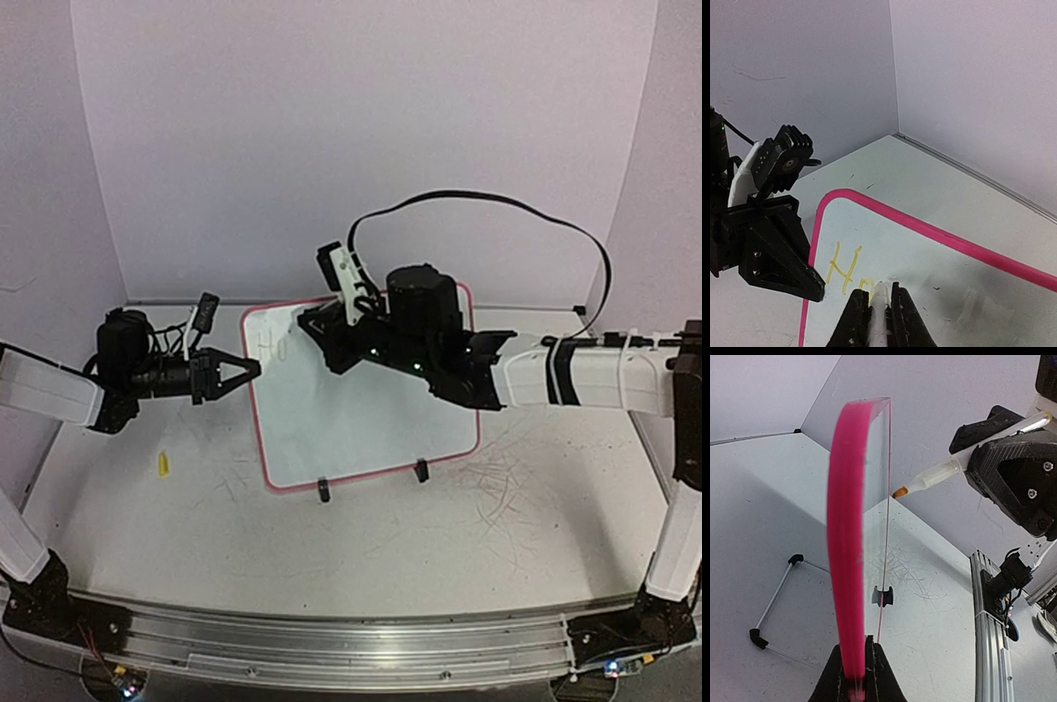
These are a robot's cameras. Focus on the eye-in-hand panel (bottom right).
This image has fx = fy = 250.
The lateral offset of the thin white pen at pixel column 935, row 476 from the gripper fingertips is 3 centimetres to the right.
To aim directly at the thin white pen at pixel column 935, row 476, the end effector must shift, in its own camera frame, up.
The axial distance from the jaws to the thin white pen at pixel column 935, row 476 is 5 centimetres.
